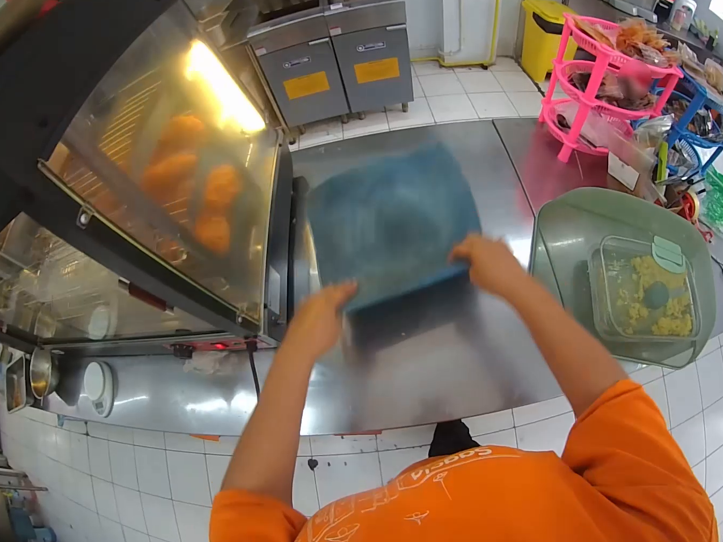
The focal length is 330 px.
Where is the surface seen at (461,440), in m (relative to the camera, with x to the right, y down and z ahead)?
(0.372, 0.637, 1.080)

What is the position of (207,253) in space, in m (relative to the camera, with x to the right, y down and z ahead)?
(-0.214, -0.026, 0.421)

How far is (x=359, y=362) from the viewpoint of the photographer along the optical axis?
0.706 m

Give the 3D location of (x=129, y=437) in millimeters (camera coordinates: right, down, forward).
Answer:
(-1478, 1005, 1479)

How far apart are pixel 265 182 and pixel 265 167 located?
0.132 ft

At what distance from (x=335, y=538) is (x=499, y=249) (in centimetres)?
40.5

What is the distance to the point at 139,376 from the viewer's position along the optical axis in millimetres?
1255

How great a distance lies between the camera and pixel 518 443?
1.120 m

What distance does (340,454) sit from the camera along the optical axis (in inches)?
49.98

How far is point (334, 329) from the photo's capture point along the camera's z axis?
0.454 m

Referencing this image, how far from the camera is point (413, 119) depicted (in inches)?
79.23

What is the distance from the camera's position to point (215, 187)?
518 millimetres

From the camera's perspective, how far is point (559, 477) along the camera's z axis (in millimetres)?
191

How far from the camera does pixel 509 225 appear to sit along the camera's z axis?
674 mm

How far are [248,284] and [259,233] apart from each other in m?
0.102

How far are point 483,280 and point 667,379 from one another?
1.543 m

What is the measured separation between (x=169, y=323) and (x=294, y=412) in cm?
54.8

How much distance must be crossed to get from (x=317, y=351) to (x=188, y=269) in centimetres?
20.2
